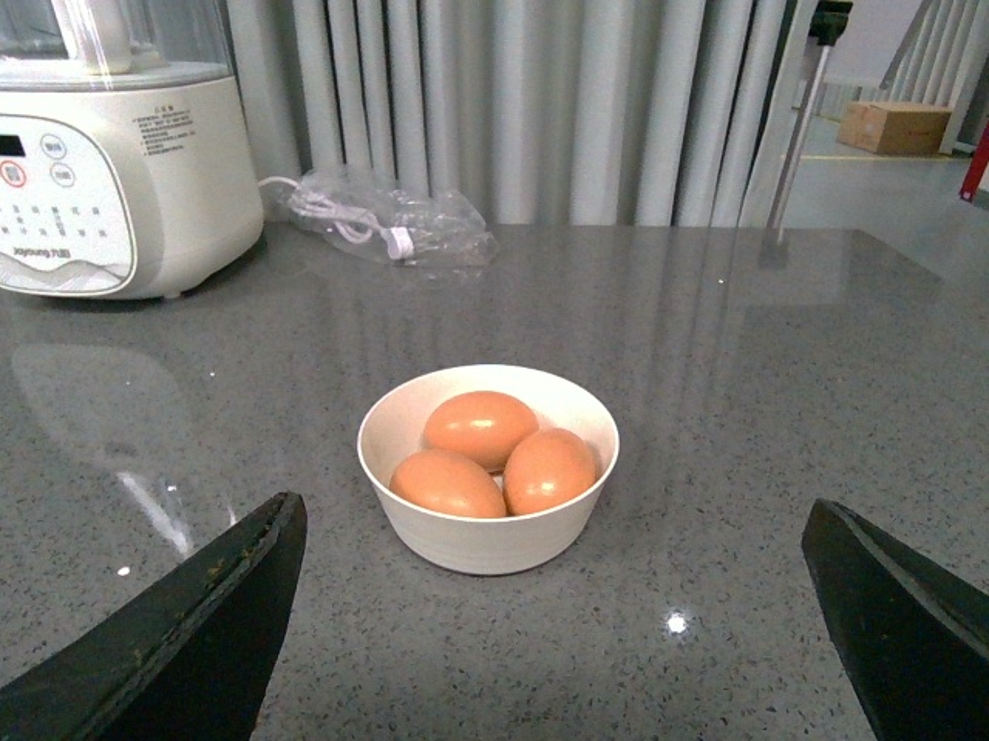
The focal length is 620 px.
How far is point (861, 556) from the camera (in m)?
0.09
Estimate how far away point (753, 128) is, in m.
0.67
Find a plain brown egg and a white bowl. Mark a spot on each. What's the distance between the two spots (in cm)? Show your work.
Plain brown egg: at (444, 482), depth ≈ 25.9 cm
White bowl: at (461, 544), depth ≈ 24.7 cm
Offset in the image plane ≈ 2.4 cm
Depth offset = 25.9 − 24.7 = 1.2 cm
Straight-line distance = √(offset in the image plane² + depth offset²) = √(2.4² + 1.2²) = 2.7 cm
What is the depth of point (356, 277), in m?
0.57
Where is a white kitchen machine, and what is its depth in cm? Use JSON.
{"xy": [129, 184], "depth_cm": 44.0}
